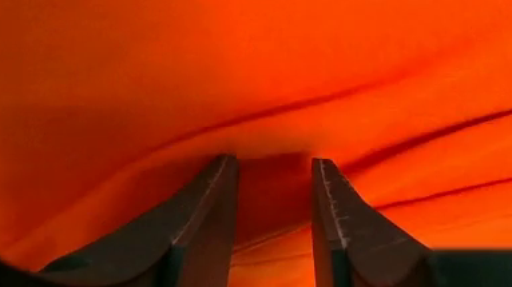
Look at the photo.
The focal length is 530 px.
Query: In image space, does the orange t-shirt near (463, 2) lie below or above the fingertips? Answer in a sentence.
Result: The orange t-shirt near (463, 2) appears above the fingertips in the image.
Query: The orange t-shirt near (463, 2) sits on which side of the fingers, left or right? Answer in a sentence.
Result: I'd say right.
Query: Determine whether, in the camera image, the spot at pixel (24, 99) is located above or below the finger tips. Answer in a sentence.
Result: The spot at pixel (24, 99) appears above the finger tips in the camera image.
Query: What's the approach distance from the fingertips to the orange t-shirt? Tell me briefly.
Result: Looks like 4.7cm.
